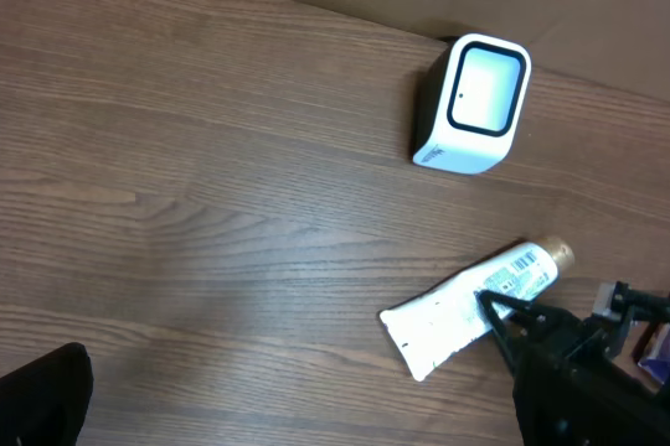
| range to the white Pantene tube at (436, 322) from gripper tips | 37.5 centimeters |
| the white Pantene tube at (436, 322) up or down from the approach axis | down |
